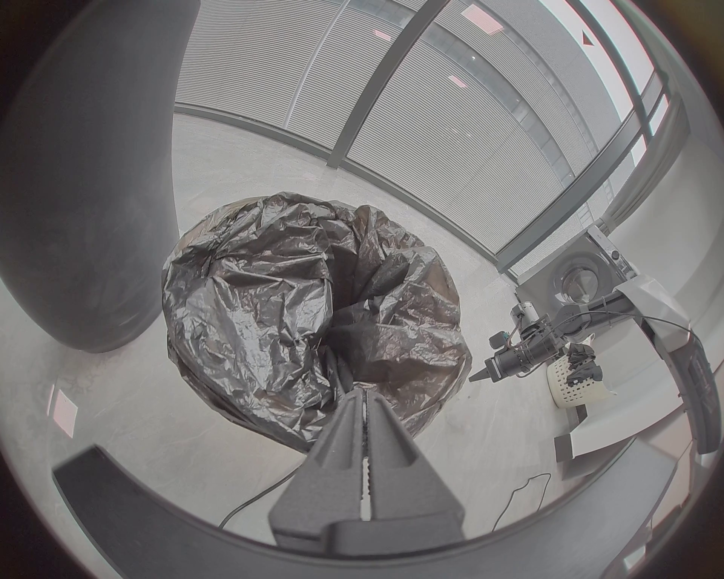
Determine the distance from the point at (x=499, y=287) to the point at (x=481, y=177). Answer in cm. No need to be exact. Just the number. 75
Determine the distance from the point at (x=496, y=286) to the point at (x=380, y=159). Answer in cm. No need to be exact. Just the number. 111
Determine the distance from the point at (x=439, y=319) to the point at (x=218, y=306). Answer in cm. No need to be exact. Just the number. 16
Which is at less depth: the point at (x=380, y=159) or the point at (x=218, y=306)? point at (x=218, y=306)
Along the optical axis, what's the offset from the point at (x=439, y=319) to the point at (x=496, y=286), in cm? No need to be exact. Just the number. 100
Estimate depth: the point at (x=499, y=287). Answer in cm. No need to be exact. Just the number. 119
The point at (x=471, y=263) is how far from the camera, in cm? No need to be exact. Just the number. 113
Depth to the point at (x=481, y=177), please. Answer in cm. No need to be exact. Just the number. 102
